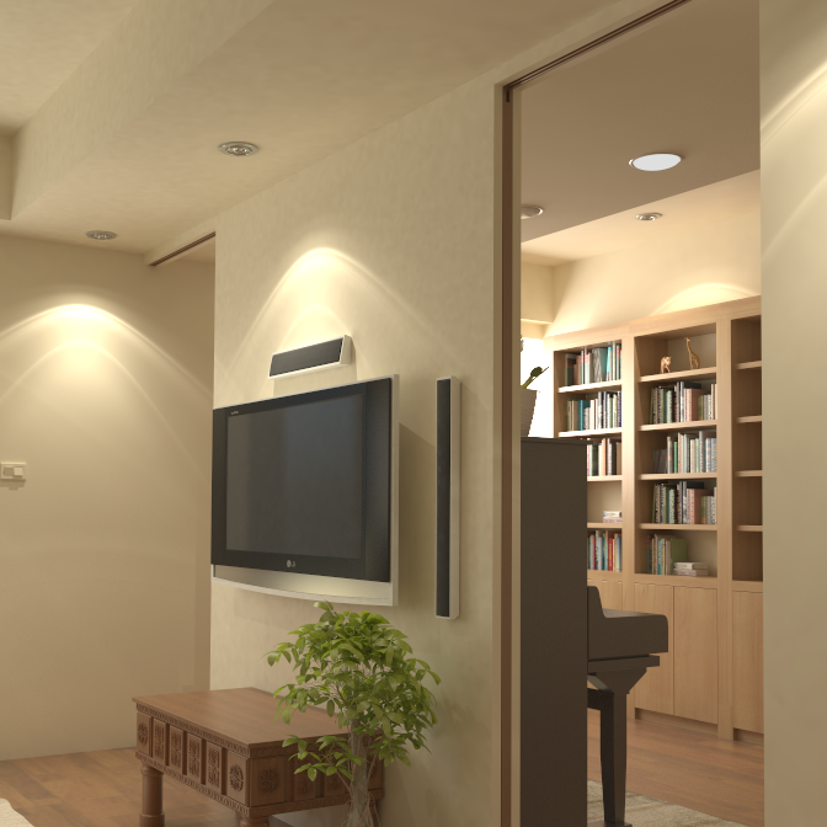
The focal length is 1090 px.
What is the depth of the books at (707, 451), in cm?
644.4
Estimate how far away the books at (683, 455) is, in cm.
657.1
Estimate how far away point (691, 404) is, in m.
6.564
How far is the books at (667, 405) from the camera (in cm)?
671.9
